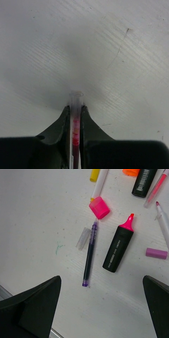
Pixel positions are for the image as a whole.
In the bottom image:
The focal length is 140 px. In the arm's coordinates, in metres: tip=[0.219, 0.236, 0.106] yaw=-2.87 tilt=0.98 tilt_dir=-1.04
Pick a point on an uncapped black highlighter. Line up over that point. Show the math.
Uncapped black highlighter: at (119, 248)
Going straight down, the gripper lands at: (122, 269)
Offset right in the image ≈ -0.002 m
Offset up in the image ≈ 0.034 m
Image right, in the arm's axes = (cos(yaw), sin(yaw)) = (cos(-2.87), sin(-2.87)) = (-0.963, -0.268)
Image up, in the arm's axes = (-sin(yaw), cos(yaw)) = (0.268, -0.963)
Move = offset right × image right + offset up × image up = -0.002 × (-0.963, -0.268) + 0.034 × (0.268, -0.963) = (0.011, -0.032) m
Target = tip + move = (0.219, 0.236) + (0.011, -0.032) = (0.230, 0.204) m
Length of the move = √(0.011² + (-0.032)²) = 0.034 m
Lined up before moving (within 0.02 m)? 0.034 ≥ 0.02, so no
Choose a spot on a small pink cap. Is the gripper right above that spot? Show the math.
Small pink cap: at (156, 253)
Going straight down, the gripper lands at: (122, 269)
Offset right in the image ≈ 0.054 m
Offset up in the image ≈ 0.025 m
Image right, in the arm's axes = (cos(yaw), sin(yaw)) = (cos(-2.87), sin(-2.87)) = (-0.963, -0.268)
Image up, in the arm's axes = (-sin(yaw), cos(yaw)) = (0.268, -0.963)
Move = offset right × image right + offset up × image up = 0.054 × (-0.963, -0.268) + 0.025 × (0.268, -0.963) = (-0.045, -0.039) m
Target = tip + move = (0.219, 0.236) + (-0.045, -0.039) = (0.174, 0.197) m
Length of the move = √((-0.045)² + (-0.039)²) = 0.060 m
Lined up (within 0.02 m)? 0.060 ≥ 0.02, so no
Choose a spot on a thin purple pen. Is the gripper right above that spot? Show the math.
Thin purple pen: at (90, 254)
Going straight down, the gripper lands at: (122, 269)
Offset right in the image ≈ -0.056 m
Offset up in the image ≈ 0.027 m
Image right, in the arm's axes = (cos(yaw), sin(yaw)) = (cos(-2.87), sin(-2.87)) = (-0.963, -0.268)
Image up, in the arm's axes = (-sin(yaw), cos(yaw)) = (0.268, -0.963)
Move = offset right × image right + offset up × image up = -0.056 × (-0.963, -0.268) + 0.027 × (0.268, -0.963) = (0.061, -0.011) m
Target = tip + move = (0.219, 0.236) + (0.061, -0.011) = (0.280, 0.225) m
Length of the move = √(0.061² + (-0.011)²) = 0.062 m
Lined up (within 0.02 m)? 0.062 ≥ 0.02, so no
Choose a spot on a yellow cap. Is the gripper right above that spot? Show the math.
Yellow cap: at (95, 173)
Going straight down, the gripper lands at: (122, 269)
Offset right in the image ≈ -0.046 m
Offset up in the image ≈ 0.171 m
Image right, in the arm's axes = (cos(yaw), sin(yaw)) = (cos(-2.87), sin(-2.87)) = (-0.963, -0.268)
Image up, in the arm's axes = (-sin(yaw), cos(yaw)) = (0.268, -0.963)
Move = offset right × image right + offset up × image up = -0.046 × (-0.963, -0.268) + 0.171 × (0.268, -0.963) = (0.090, -0.152) m
Target = tip + move = (0.219, 0.236) + (0.090, -0.152) = (0.309, 0.084) m
Length of the move = √(0.090² + (-0.152)²) = 0.177 m
Lined up (within 0.02 m)? 0.177 ≥ 0.02, so no
